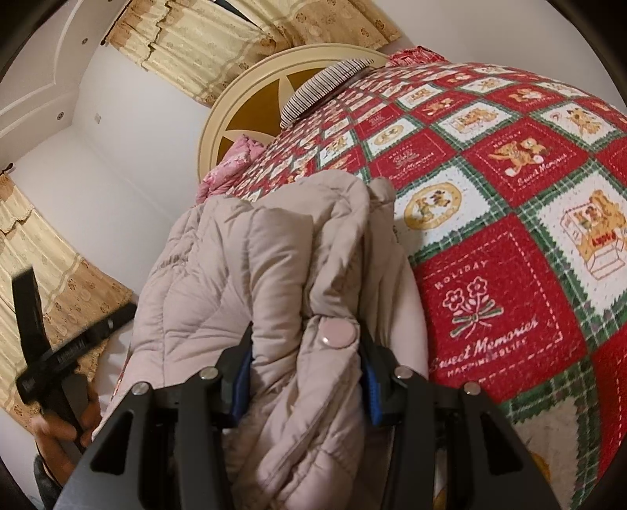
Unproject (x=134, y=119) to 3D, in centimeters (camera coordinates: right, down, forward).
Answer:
(-155.8, -133.3, 144.4)

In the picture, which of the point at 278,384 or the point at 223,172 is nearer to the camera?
the point at 278,384

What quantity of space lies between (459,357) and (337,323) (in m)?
0.065

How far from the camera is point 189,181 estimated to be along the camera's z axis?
6.259 feet

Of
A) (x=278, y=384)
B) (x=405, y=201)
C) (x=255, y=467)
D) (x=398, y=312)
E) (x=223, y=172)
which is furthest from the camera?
(x=223, y=172)

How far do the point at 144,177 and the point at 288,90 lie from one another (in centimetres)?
161.4

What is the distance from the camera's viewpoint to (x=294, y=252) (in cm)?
10.3

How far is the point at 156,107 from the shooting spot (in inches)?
55.22

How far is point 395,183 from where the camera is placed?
0.730 ft

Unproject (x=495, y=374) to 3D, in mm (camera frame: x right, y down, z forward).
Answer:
(83, 47, 73)

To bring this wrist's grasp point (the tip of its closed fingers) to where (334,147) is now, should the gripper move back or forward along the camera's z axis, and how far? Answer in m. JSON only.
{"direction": "forward", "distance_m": 0.286}

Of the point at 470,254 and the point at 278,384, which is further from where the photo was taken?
the point at 470,254

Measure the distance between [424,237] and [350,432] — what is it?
13.6cm

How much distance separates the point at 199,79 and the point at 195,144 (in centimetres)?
57.2

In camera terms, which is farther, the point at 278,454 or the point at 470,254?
the point at 470,254

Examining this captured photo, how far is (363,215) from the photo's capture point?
0.113 m

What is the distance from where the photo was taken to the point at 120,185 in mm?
1729

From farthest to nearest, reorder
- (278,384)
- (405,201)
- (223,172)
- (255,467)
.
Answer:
(223,172), (405,201), (278,384), (255,467)

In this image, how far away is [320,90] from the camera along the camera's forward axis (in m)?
1.054

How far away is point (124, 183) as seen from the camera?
5.815 ft

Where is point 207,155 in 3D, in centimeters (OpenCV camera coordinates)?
(-80.8, -90.9, 170.1)

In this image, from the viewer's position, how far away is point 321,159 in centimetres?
42.5

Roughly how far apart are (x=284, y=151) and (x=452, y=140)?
685 mm

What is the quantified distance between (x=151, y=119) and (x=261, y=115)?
104.2 cm

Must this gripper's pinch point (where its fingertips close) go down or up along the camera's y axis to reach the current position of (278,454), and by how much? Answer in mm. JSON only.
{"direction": "down", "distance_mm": 25}

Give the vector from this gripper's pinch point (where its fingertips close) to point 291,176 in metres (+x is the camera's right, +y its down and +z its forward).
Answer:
(-0.032, -0.227, 0.352)

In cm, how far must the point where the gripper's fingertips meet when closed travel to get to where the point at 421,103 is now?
39.8
